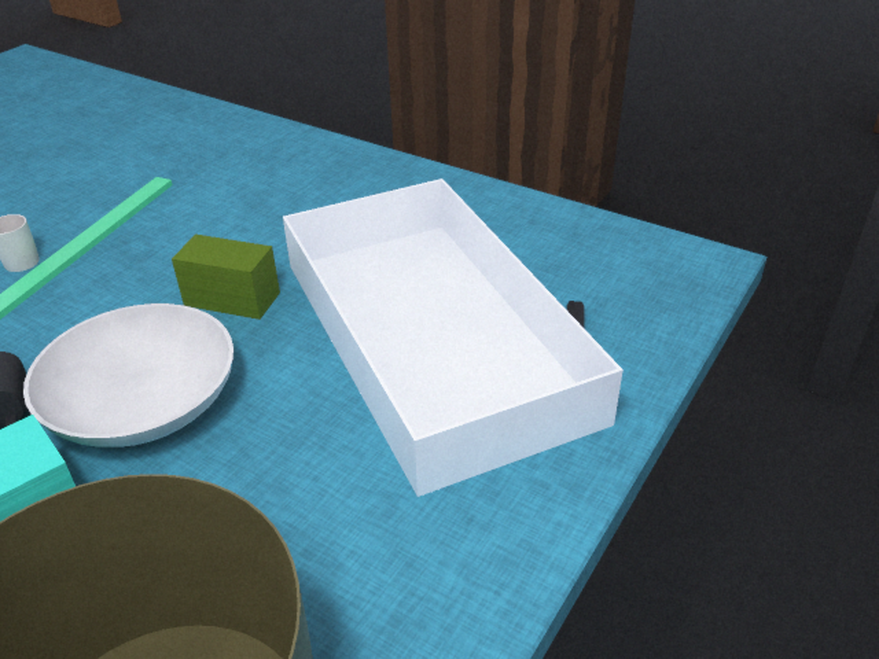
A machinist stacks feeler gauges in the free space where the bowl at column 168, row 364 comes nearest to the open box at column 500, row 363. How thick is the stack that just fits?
2.9 inches
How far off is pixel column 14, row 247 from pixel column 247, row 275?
9.1 inches
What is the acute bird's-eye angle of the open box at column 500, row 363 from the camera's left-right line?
66 degrees
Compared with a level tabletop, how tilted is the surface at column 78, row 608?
86 degrees
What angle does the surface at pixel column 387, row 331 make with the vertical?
90 degrees
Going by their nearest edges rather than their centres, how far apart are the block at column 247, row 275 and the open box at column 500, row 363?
0.7 inches
